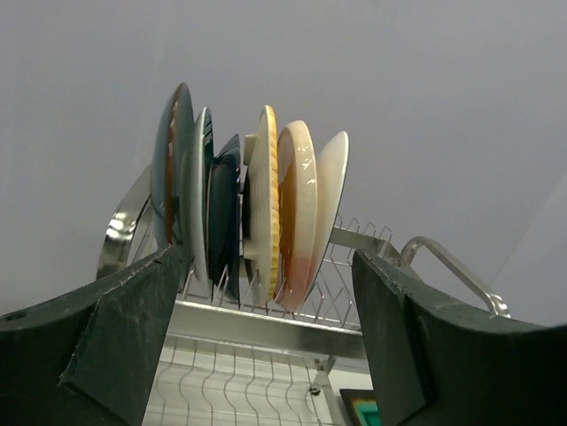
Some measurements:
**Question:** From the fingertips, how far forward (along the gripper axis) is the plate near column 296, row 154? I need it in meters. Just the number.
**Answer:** 0.160

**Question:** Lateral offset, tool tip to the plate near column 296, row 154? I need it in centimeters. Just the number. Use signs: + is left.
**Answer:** -2.2

